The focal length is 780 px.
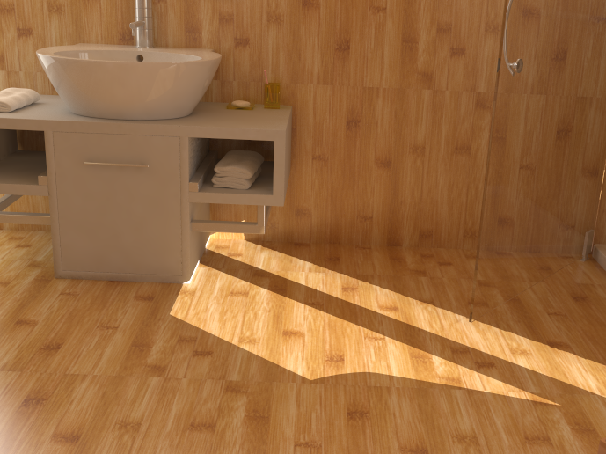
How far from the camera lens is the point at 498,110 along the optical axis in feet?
7.55

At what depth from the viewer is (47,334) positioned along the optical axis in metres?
2.39

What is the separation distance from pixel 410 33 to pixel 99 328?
1581 millimetres

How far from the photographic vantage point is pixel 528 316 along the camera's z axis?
263 centimetres

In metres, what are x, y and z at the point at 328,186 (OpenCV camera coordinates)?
(0.10, -0.17, 3.18)

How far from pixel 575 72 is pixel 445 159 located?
25.6 inches

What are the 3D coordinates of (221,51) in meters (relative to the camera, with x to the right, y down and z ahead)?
(-0.32, -0.68, 3.03)

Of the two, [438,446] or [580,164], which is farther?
[580,164]

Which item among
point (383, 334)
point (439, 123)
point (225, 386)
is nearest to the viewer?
point (225, 386)

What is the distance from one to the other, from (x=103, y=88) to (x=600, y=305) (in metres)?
1.86

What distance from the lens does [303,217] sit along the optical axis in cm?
323

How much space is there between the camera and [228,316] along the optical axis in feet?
8.37

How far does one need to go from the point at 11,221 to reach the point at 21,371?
0.78m

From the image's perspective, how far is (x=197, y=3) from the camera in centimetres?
298

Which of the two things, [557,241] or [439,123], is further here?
[439,123]

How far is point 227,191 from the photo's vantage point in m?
2.71

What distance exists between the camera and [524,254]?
106 inches

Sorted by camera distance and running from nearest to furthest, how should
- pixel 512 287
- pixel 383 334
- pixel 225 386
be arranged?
pixel 225 386, pixel 383 334, pixel 512 287

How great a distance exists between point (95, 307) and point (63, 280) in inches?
10.9

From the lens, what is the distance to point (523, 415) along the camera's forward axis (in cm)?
203

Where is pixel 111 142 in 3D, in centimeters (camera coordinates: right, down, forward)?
(-64, -29, 264)

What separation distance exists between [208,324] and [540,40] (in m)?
1.37

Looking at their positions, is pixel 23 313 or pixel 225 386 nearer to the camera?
pixel 225 386
